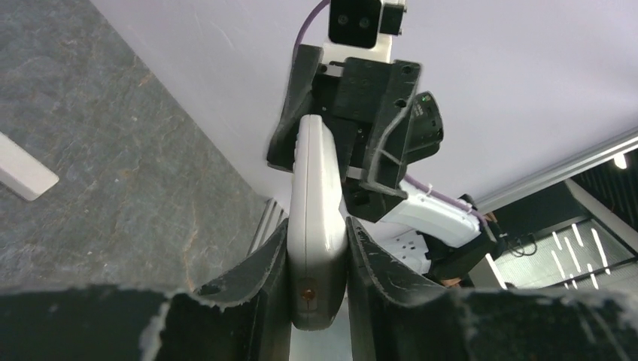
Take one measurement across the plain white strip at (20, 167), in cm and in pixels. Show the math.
True size ~ 3.9 cm
Endpoints: (7, 185), (30, 155)
Size in pixels = sqrt((30 - 7)**2 + (185 - 155)**2) = 38 px
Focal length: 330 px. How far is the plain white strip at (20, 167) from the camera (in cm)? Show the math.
Depth = focal length * true size / size in pixels = 330 * 3.9 / 38 = 33.9 cm
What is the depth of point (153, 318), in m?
0.03
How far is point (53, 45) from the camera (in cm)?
49.7
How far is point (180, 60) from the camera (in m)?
0.70
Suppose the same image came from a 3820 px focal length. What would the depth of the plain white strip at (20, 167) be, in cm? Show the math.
Depth = focal length * true size / size in pixels = 3820 * 3.9 / 38 = 392.1 cm
